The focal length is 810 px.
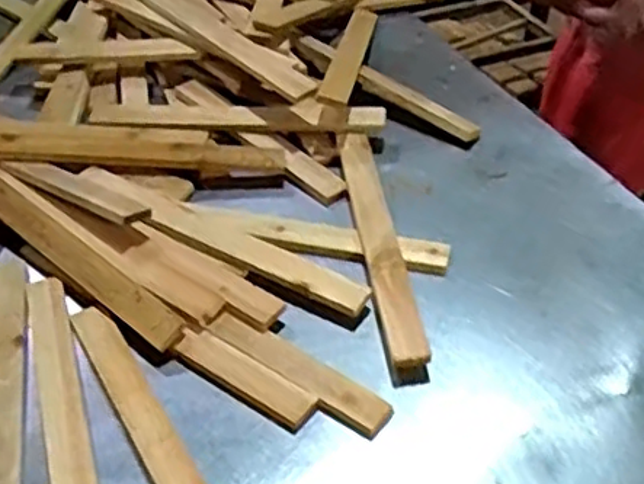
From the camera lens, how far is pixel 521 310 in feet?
3.566

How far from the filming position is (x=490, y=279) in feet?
3.692

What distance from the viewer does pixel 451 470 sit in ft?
2.972

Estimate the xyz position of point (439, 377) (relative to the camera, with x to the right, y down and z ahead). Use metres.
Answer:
(0.143, 0.165, 0.989)

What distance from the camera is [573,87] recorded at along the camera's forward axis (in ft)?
5.125

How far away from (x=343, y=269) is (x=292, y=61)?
444 mm

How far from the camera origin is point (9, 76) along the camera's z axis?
1.486 meters

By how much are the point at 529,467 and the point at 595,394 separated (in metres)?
0.139

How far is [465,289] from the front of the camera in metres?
1.104

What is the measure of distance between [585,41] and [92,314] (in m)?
1.027

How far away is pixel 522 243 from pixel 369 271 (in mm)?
239

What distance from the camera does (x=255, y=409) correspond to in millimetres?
939

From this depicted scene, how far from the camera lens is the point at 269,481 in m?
0.874

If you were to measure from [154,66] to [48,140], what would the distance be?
260 mm

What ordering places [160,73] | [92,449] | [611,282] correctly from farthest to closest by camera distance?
[160,73], [611,282], [92,449]

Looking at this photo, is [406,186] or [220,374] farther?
[406,186]

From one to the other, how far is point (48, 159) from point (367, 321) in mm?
586

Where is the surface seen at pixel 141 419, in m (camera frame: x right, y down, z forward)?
(-0.209, 0.205, 0.927)

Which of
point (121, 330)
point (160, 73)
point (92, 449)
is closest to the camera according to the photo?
point (92, 449)

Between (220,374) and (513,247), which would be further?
(513,247)

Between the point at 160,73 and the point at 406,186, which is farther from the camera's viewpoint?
the point at 160,73

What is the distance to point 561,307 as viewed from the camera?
3.575ft

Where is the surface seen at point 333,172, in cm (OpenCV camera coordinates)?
(1.8, -10.9, 128.5)
